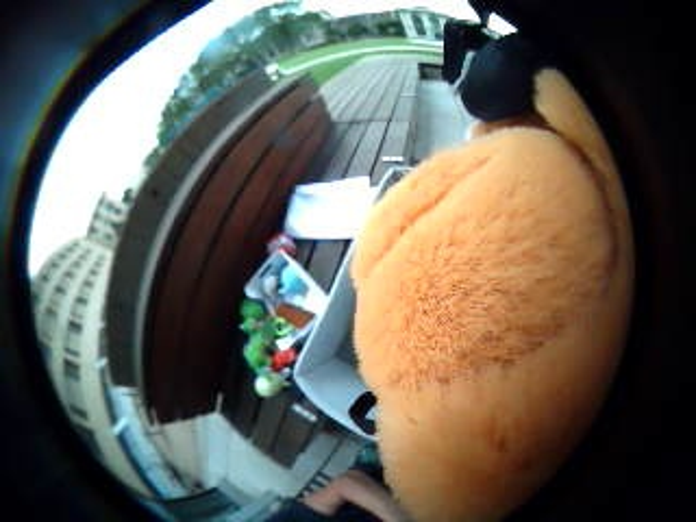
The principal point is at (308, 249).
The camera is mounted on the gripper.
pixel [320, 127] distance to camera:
1.093m
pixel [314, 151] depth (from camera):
1.107m
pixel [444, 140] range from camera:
1.033m
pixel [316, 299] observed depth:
0.762m
